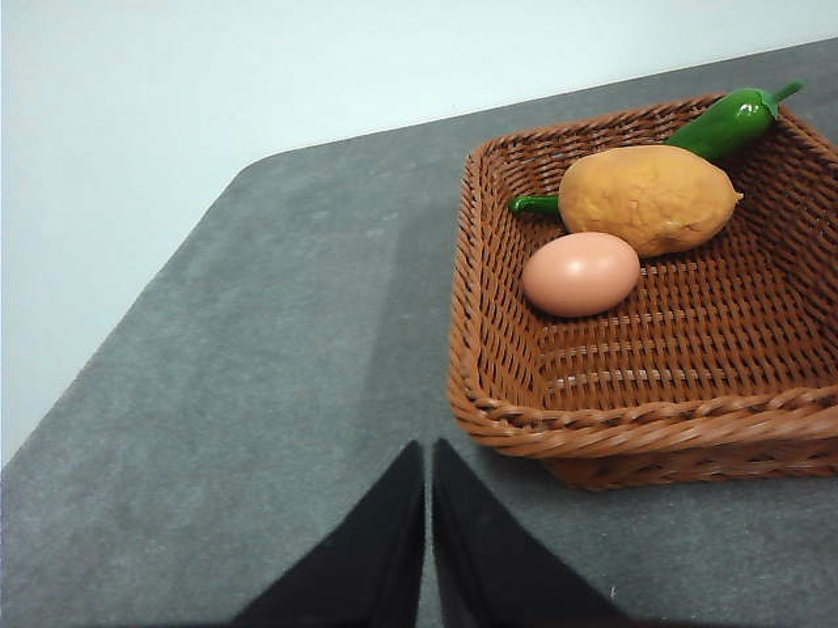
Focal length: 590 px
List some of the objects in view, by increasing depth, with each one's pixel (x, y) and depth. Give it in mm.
1. brown wicker basket: [720, 363]; 270 mm
2. brown egg: [585, 272]; 294 mm
3. yellow potato: [659, 199]; 310 mm
4. green chili pepper: [739, 118]; 345 mm

